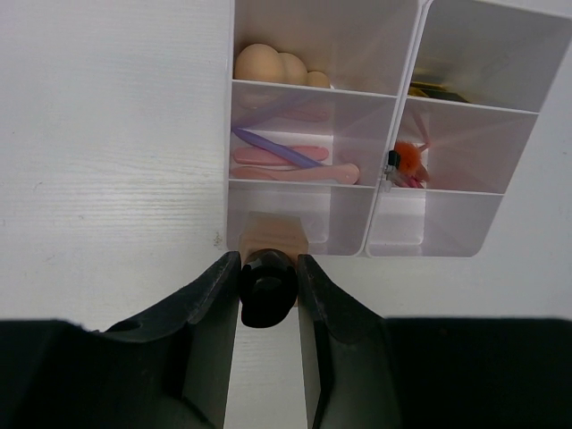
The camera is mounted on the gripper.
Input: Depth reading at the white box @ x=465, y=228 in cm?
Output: 26.8 cm
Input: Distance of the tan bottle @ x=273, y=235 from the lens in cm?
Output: 16.1 cm
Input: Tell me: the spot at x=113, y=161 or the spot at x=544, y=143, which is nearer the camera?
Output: The spot at x=113, y=161
